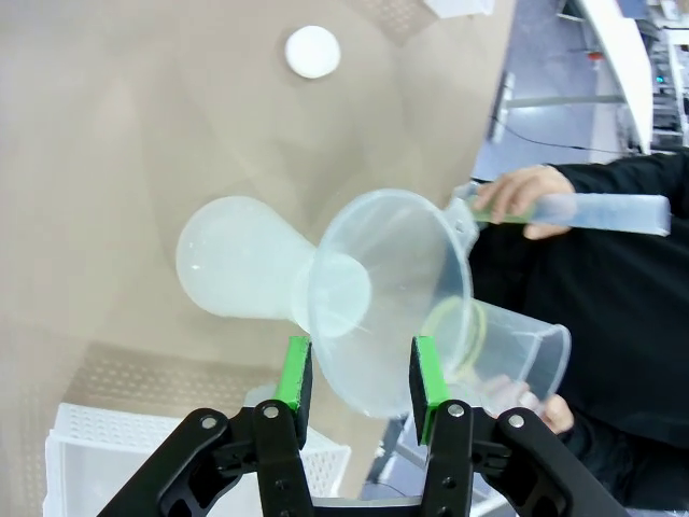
Question: depth of the point at x=192, y=409
(in inches)
Answer: 13.0

Question: Please tell me whether the point at x=110, y=347 or the point at x=278, y=336 is farther from the camera.
Answer: point at x=278, y=336

Question: I want the one farther from the camera, the point at x=127, y=469 or the point at x=584, y=486.
Answer: point at x=127, y=469

Question: What's the camera depth reading for the point at x=183, y=67 (inches)?
Answer: 11.0

Question: What depth would a depth sensor at the camera report for the point at x=631, y=379 (inches)?
Answer: 14.3

Question: Taking depth into account, what's the distance between the point at x=631, y=379 and the point at x=584, y=486 (inches)?
Answer: 16.6

